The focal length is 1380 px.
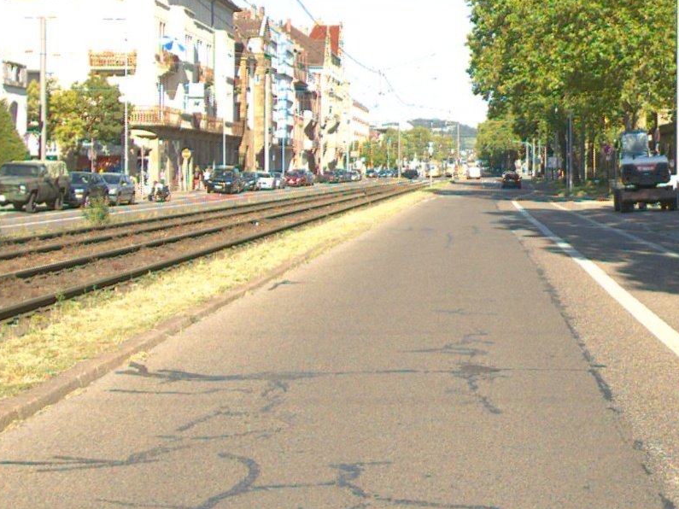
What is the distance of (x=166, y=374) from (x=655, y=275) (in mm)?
11684

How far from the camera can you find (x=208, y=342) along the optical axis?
12.3 m

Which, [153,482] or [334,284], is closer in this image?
[153,482]

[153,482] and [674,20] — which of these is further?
[674,20]

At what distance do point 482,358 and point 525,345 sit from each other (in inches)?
35.1

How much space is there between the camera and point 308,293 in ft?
55.5

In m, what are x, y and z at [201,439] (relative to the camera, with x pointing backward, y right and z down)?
(-8.05, -0.77, 0.99)

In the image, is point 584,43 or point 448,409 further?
point 584,43

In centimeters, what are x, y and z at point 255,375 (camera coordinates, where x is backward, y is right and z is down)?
(-1042, -61, 85)

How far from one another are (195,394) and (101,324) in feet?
12.8

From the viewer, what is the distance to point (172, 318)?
44.2 ft

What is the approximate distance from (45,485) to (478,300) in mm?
10001

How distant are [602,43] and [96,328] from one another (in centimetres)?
5155

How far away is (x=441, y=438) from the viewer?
796cm

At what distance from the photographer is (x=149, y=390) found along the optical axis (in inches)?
383

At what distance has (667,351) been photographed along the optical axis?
1166cm

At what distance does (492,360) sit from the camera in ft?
36.4

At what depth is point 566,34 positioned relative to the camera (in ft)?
203

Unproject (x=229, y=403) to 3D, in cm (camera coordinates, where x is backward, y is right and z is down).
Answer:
(-914, -70, 92)

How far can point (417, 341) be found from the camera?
12344mm

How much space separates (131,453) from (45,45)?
247ft

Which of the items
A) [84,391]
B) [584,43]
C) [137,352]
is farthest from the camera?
[584,43]

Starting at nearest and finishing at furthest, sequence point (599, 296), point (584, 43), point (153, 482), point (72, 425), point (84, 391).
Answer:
point (153, 482), point (72, 425), point (84, 391), point (599, 296), point (584, 43)
